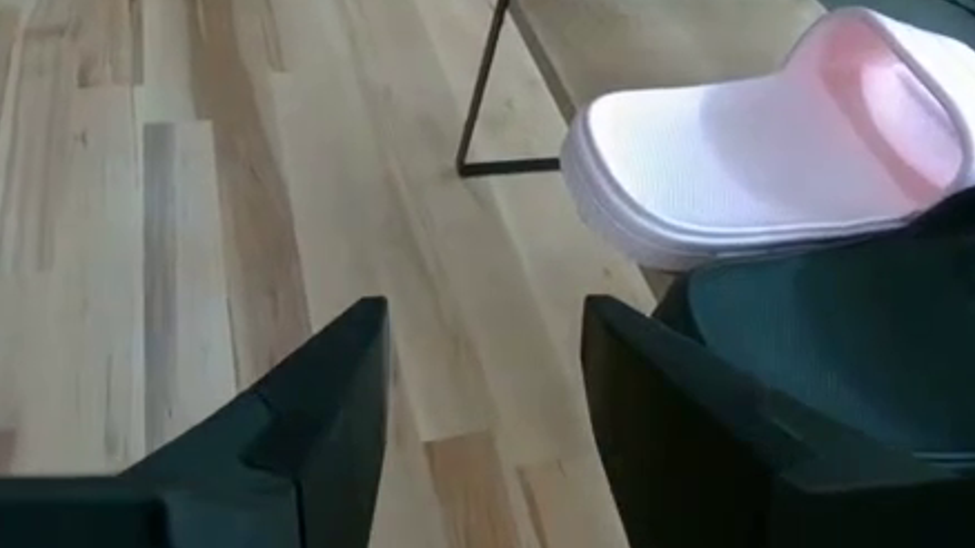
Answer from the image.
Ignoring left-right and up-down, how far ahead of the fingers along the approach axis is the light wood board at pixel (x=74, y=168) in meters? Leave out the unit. 0.327
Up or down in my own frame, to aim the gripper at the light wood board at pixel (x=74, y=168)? down
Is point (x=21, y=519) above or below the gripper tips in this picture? below
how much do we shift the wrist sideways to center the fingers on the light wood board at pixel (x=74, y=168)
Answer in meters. 0.230 to the left
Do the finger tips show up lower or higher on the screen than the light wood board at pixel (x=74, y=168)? lower
